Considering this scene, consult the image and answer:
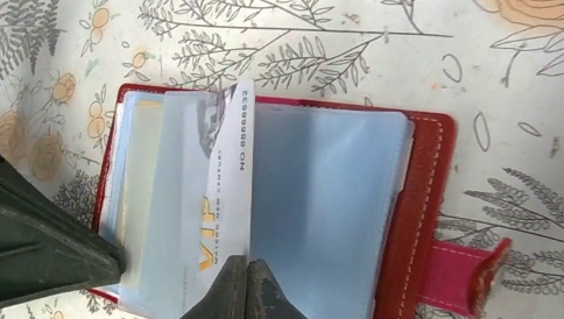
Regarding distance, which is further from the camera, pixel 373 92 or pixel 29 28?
pixel 29 28

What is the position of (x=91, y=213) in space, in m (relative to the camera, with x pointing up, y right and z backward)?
(-0.028, -0.098, -0.252)

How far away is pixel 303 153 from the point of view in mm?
190

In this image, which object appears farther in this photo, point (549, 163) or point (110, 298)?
point (110, 298)

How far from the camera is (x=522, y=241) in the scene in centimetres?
15.7

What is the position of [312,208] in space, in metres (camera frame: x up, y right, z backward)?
(-0.018, 0.011, -0.183)

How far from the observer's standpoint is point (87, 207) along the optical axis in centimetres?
25.4

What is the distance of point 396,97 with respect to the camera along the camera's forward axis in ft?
0.609

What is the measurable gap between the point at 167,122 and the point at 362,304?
0.110m

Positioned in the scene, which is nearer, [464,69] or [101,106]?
[464,69]

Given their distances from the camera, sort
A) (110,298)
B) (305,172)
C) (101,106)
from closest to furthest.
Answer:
(305,172) < (110,298) < (101,106)

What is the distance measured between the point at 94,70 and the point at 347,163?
16.1 centimetres

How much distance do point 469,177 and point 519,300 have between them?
0.041 m

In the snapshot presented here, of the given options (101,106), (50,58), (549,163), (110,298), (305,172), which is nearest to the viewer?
(549,163)

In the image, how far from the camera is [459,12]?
0.181 meters

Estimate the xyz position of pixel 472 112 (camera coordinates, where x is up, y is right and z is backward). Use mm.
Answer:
(15, 62, -172)

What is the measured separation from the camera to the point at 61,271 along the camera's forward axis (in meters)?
0.214

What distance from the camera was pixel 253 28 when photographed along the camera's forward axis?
223 millimetres

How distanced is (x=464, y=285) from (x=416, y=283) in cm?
1.5

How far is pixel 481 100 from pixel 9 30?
287mm

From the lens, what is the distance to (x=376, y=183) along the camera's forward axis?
0.562 ft

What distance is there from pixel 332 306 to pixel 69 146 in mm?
176

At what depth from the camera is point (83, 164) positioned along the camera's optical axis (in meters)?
0.261
